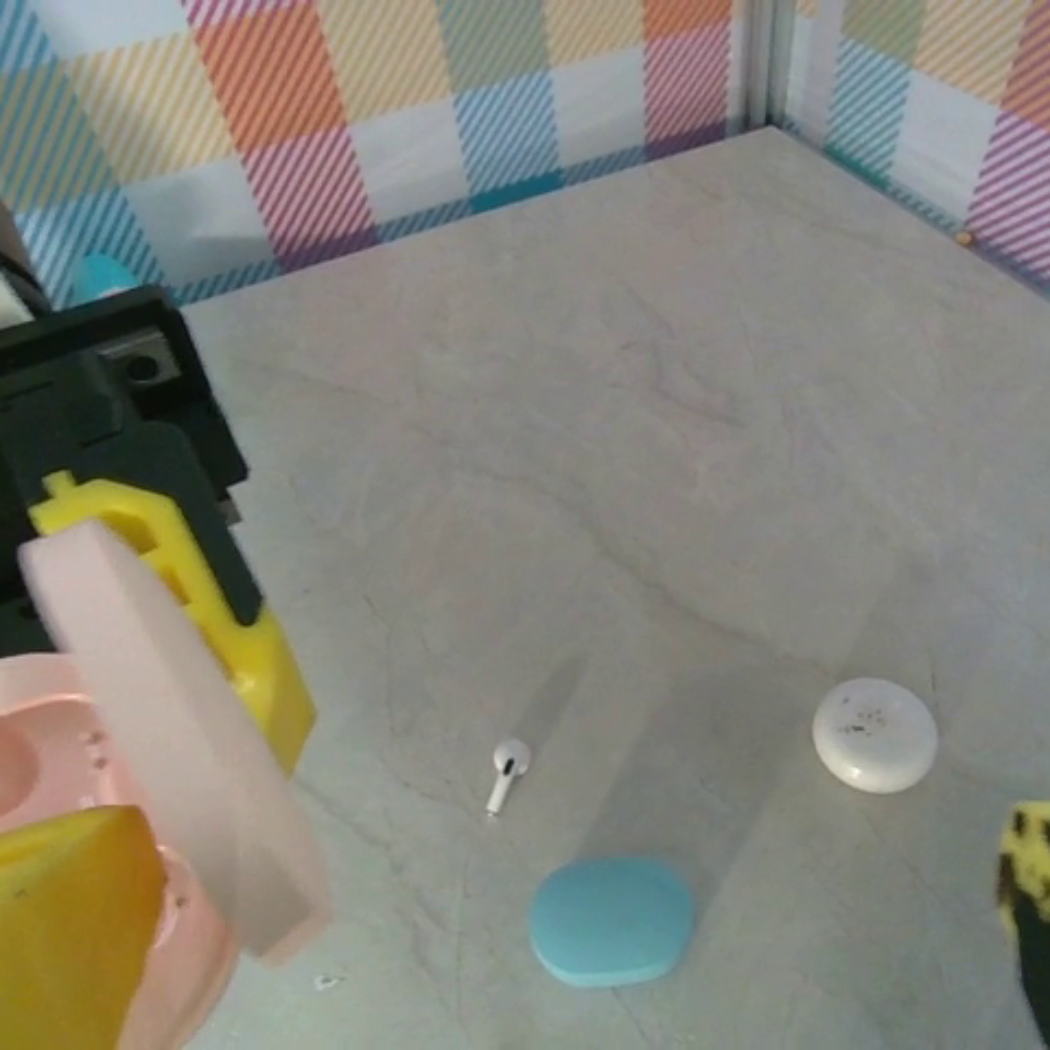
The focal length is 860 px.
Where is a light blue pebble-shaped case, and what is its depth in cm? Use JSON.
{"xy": [611, 919], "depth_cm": 30.6}
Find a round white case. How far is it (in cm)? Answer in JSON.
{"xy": [876, 733], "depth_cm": 35.0}
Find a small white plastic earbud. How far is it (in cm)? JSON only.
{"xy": [508, 766], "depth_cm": 36.3}
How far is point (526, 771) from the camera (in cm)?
37.0
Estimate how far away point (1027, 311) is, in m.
0.558
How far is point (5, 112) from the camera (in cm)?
56.8
